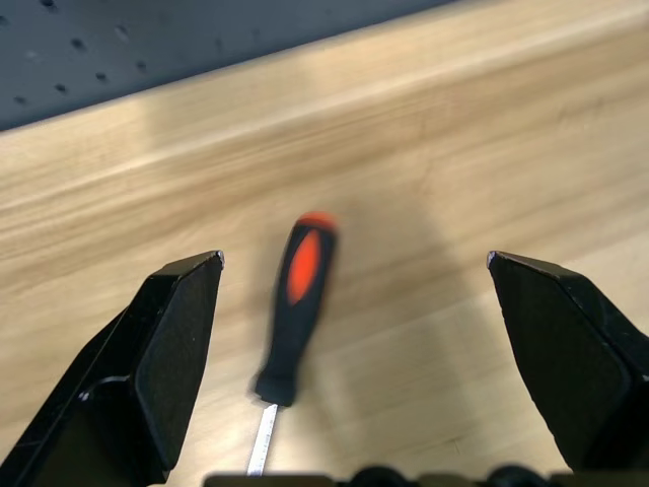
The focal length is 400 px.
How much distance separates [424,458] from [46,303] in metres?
0.197

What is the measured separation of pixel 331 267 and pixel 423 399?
0.241ft

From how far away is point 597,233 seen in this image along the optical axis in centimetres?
20.3

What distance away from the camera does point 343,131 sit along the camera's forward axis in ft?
0.764

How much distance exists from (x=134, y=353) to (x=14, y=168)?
0.785 feet

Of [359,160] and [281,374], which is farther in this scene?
[359,160]

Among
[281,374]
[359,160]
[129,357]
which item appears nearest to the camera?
[129,357]

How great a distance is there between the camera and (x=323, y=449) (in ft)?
0.559

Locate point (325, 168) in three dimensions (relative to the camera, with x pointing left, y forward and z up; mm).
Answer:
(-1, 224, 42)

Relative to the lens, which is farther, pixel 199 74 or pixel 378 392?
pixel 199 74

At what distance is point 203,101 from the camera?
0.248 meters

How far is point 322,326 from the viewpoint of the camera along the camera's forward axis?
0.191 meters

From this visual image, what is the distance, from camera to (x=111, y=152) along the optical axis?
0.777 ft

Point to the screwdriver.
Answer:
(299, 295)

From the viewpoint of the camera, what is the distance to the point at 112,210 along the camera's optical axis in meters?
0.222

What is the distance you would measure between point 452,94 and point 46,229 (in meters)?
0.246

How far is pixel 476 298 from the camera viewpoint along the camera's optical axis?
193mm

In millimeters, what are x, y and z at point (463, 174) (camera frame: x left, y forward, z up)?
(-77, 219, 38)
